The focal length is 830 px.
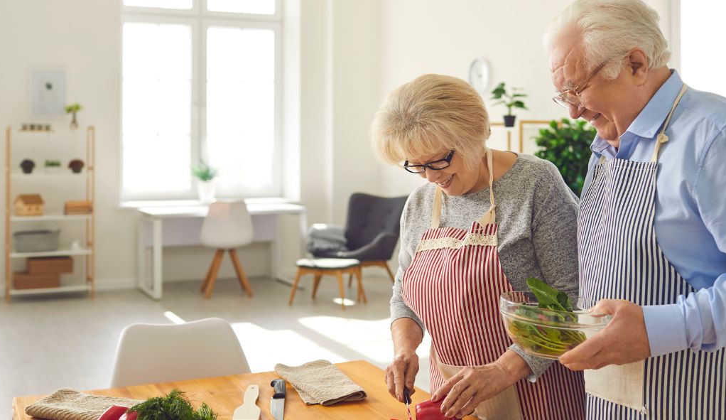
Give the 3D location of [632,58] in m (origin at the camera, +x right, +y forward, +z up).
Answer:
(0.48, 1.45, 0.27)

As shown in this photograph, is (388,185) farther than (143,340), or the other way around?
(388,185)

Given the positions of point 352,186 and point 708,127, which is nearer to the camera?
point 708,127

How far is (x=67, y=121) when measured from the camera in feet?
25.4

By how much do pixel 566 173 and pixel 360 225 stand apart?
130 inches

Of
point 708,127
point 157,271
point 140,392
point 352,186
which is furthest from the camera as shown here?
point 352,186

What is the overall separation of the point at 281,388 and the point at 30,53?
6.52 metres

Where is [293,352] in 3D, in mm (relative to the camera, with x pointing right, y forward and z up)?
(-454, 5388, -925)

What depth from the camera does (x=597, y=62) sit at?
1444 mm

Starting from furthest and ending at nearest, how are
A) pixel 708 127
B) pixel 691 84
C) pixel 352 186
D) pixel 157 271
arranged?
pixel 352 186 → pixel 157 271 → pixel 691 84 → pixel 708 127

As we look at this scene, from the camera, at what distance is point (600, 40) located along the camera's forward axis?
4.67 feet

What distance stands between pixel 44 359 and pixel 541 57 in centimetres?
395

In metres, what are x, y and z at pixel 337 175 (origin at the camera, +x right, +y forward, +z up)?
(-0.26, 8.59, 0.36)

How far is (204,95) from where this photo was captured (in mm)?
8494

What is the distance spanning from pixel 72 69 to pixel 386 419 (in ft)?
22.2

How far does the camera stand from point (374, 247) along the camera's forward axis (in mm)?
6996

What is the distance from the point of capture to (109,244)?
26.2 ft

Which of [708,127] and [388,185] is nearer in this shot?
[708,127]

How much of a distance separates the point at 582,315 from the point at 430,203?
2.62 feet

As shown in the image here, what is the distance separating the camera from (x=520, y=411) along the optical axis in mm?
1859

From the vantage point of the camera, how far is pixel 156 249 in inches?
287

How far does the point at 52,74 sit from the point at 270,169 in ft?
7.73

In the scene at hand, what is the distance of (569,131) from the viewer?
4.61 metres
